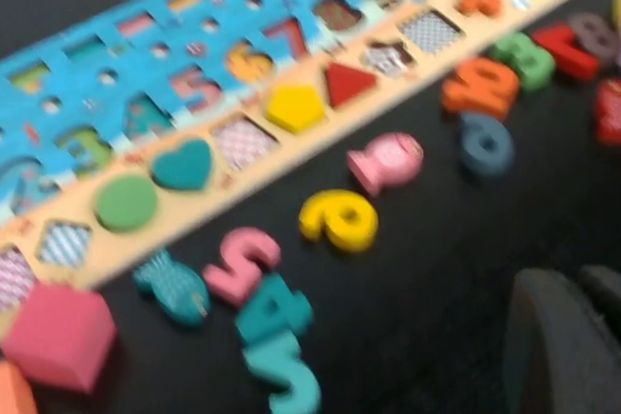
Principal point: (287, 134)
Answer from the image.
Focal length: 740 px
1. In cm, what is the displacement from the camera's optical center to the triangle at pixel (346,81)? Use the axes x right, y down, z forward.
(3.6, -3.3, 45.3)
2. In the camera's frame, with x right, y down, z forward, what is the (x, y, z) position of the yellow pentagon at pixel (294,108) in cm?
(0.4, -1.6, 43.9)
